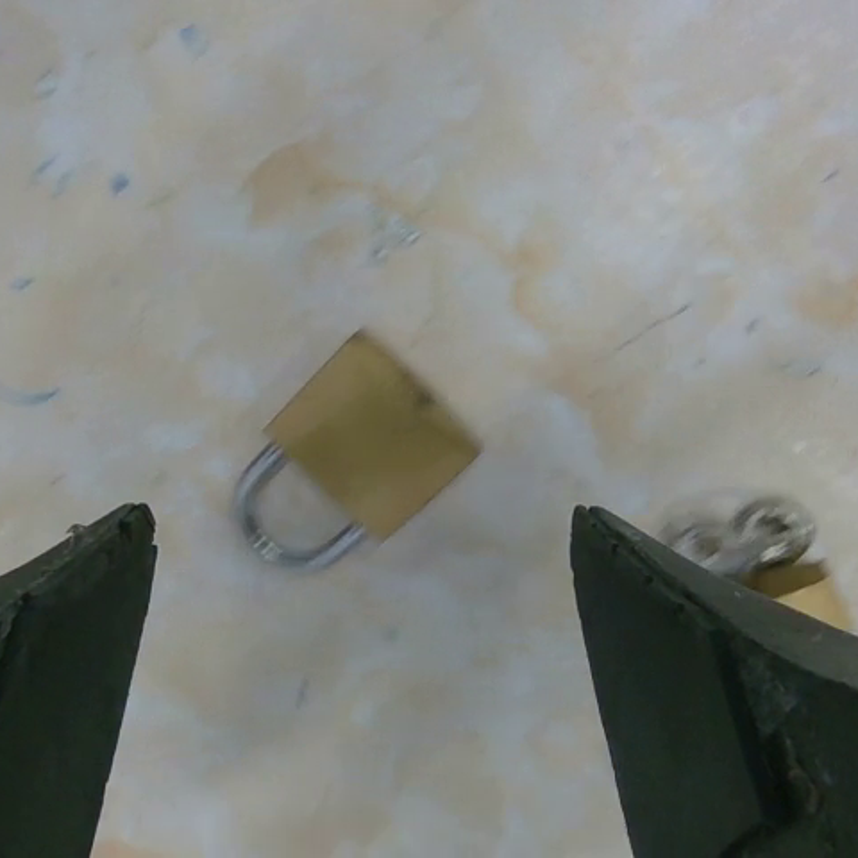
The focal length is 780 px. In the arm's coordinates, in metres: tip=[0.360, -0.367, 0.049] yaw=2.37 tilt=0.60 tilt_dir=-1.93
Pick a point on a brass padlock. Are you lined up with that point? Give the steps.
Brass padlock: pixel (361, 429)
Where the gripper would land if lowered vertically: (394, 475)
Error right in the image ~ -0.006 m
Error up in the image ~ 0.011 m
Image right, in the arm's axes = (cos(yaw), sin(yaw)) = (cos(2.37), sin(2.37)) = (-0.717, 0.697)
Image up, in the arm's axes = (-sin(yaw), cos(yaw)) = (-0.697, -0.717)
Move = error right * image right + error up * image up = -0.006 * (-0.717, 0.697) + 0.011 * (-0.697, -0.717) = (-0.003, -0.012) m
Goal = tip + move = (0.360, -0.367) + (-0.003, -0.012) = (0.357, -0.379) m
Distance to move = sqrt((-0.003)**2 + (-0.012)**2) = 0.012 m
Lined up (within 0.02 m)? 0.012 < 0.02, so yes
